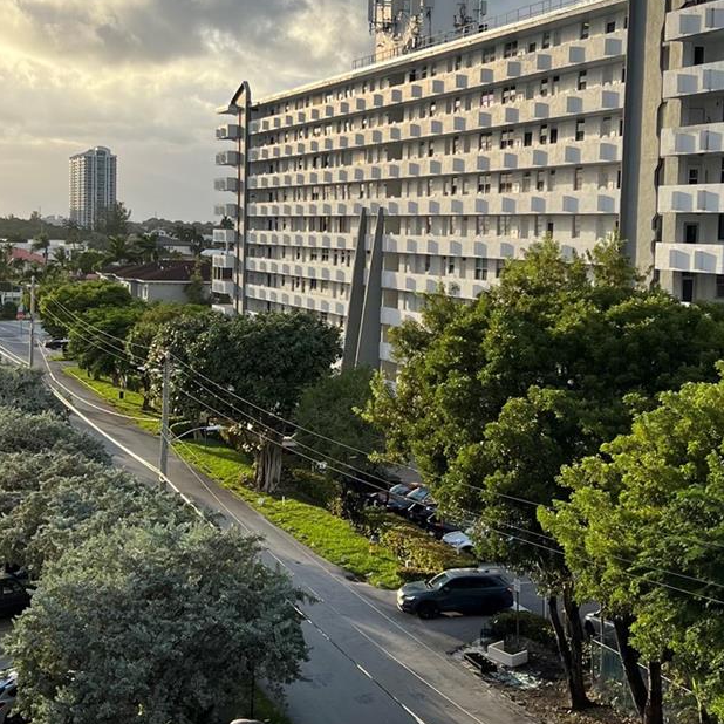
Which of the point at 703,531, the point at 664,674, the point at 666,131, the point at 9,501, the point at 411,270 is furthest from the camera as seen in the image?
the point at 411,270

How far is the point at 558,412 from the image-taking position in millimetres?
26977

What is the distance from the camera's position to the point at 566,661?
3004 centimetres

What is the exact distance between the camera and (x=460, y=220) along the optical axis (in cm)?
6236

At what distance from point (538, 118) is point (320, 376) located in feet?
49.7

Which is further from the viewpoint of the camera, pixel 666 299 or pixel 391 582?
pixel 391 582

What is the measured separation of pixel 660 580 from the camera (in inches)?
809

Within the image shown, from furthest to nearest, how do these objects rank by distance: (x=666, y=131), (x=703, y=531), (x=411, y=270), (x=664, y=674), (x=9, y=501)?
(x=411, y=270) > (x=666, y=131) > (x=9, y=501) > (x=664, y=674) > (x=703, y=531)

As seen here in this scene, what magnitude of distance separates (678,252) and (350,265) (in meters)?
30.9

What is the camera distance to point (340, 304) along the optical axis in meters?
73.8

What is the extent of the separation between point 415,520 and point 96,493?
19560mm

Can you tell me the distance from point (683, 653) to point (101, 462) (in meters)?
22.1

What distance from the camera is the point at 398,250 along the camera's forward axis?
6643cm

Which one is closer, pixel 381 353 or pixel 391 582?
pixel 391 582

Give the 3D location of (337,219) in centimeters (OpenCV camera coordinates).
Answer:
(-151, -896, 7599)

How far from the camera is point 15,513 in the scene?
102 feet

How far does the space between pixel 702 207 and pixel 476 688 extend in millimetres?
20792

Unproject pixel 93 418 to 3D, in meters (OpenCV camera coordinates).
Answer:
(-14.52, 3.05, 65.51)

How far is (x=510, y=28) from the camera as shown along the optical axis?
56.3 metres

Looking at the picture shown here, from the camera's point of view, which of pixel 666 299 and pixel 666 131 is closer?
pixel 666 299

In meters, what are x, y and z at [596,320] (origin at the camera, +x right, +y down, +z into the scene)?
(5.50, -0.99, 28.70)

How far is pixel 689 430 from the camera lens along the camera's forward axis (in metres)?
21.2

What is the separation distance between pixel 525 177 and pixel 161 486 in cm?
2897
